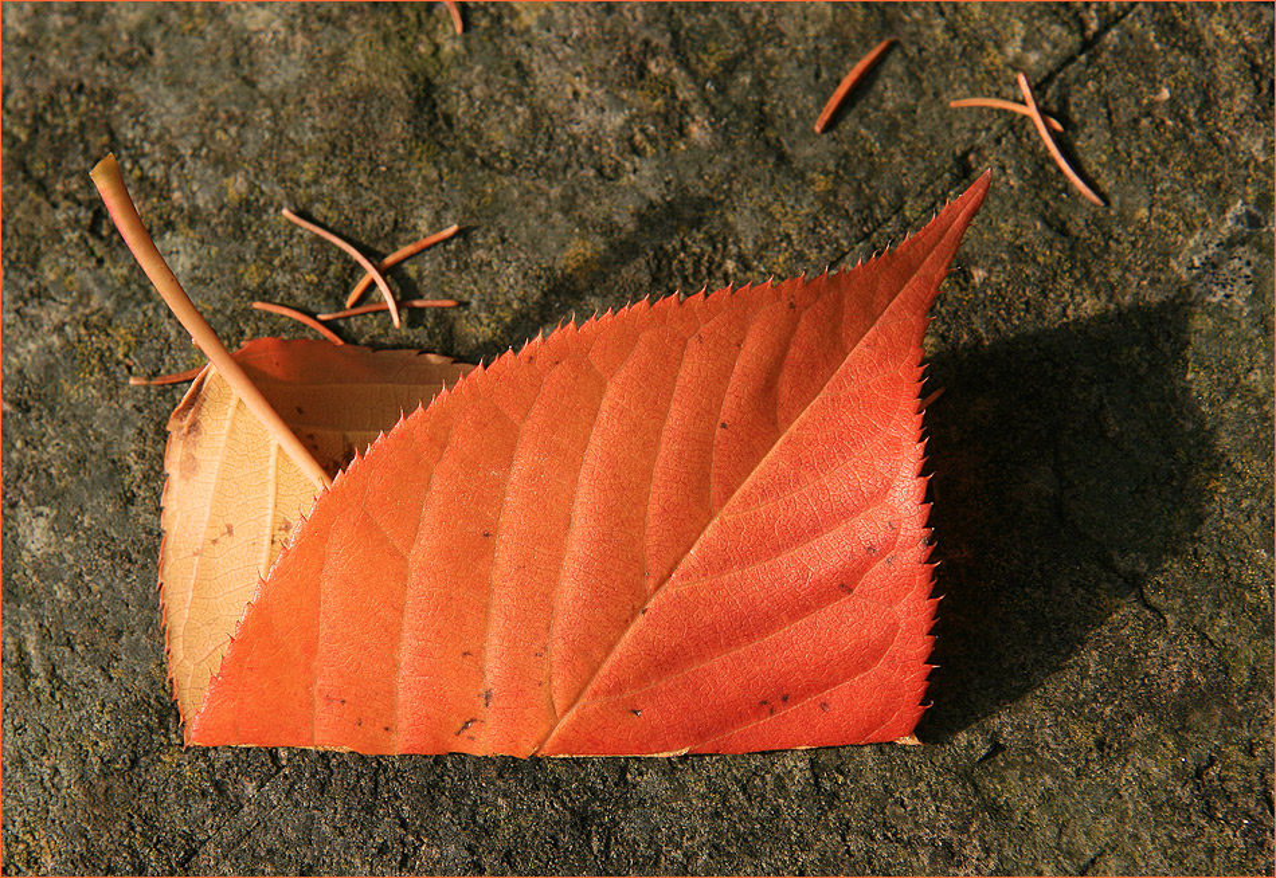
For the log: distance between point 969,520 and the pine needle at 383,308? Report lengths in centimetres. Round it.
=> Roughly 5 cm in a straight line.
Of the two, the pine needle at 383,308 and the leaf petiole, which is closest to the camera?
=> It looks like the leaf petiole is nearer.
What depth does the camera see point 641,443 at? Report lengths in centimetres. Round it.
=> I'd estimate 9 cm.
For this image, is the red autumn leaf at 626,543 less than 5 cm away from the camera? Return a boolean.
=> False
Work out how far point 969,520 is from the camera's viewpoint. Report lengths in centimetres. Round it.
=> The depth is 11 cm.
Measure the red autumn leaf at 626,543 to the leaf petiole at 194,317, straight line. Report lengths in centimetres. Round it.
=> roughly 4 cm
